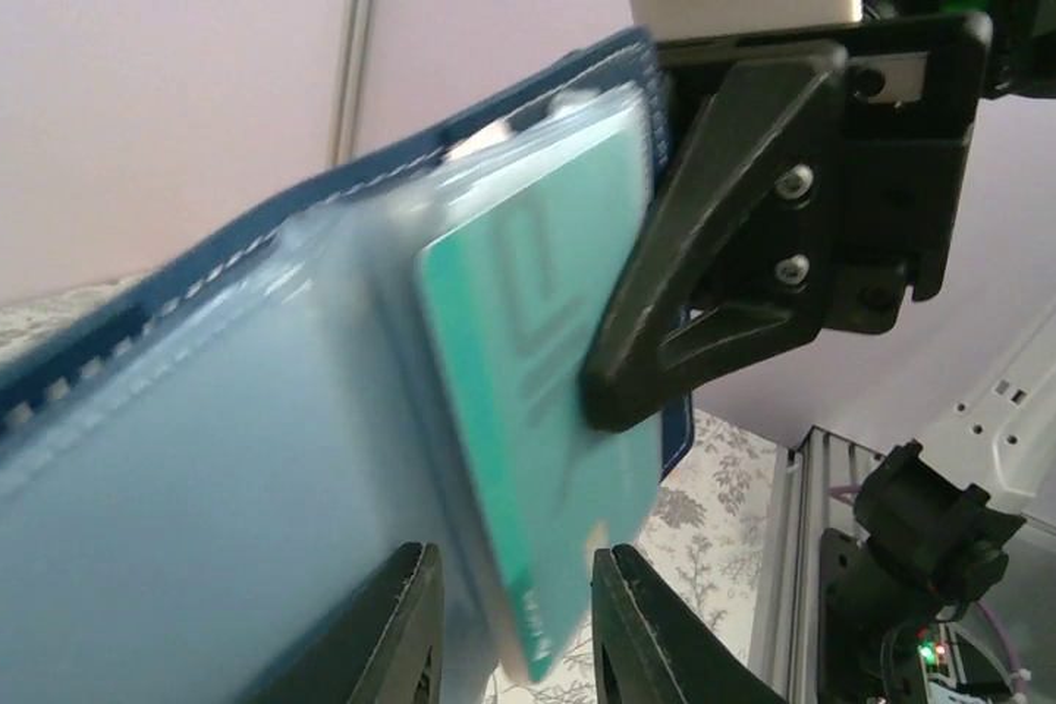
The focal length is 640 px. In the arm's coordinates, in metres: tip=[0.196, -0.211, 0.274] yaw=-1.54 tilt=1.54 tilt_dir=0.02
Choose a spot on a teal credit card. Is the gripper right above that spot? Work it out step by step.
Teal credit card: at (515, 275)
Going straight down, the gripper lands at: (515, 591)
Offset right in the image ≈ -0.011 m
Offset up in the image ≈ 0.012 m
Image right, in the arm's axes = (cos(yaw), sin(yaw)) = (cos(-1.54), sin(-1.54)) = (0.031, -1.000)
Image up, in the arm's axes = (-sin(yaw), cos(yaw)) = (1.000, 0.031)
Move = offset right × image right + offset up × image up = -0.011 × (0.031, -1.000) + 0.012 × (1.000, 0.031) = (0.012, 0.011) m
Target = tip + move = (0.196, -0.211) + (0.012, 0.011) = (0.208, -0.200) m
Length of the move = √(0.012² + 0.011²) = 0.016 m
Lined up (within 0.02 m)? 0.016 < 0.02, so yes
